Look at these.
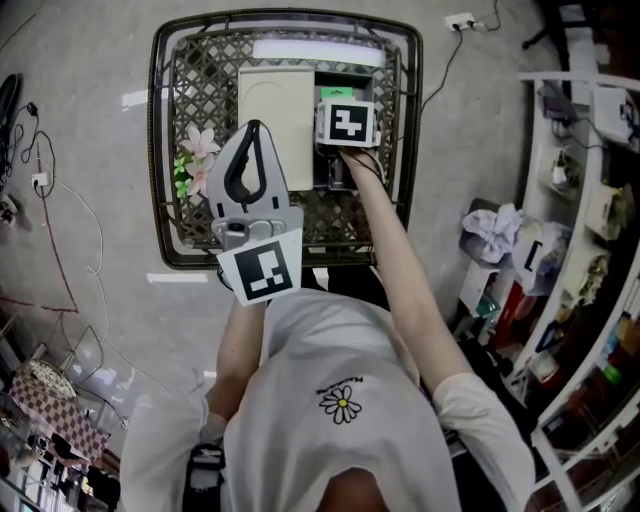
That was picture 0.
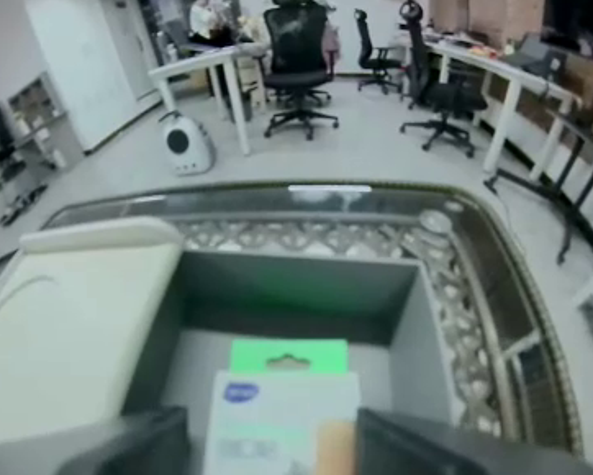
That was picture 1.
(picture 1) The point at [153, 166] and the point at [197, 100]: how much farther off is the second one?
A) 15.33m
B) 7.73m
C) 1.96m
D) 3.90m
C
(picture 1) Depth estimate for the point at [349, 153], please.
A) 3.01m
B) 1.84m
B
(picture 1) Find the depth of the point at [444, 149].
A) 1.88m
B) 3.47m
A
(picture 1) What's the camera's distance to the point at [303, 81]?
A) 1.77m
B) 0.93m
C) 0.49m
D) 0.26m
A
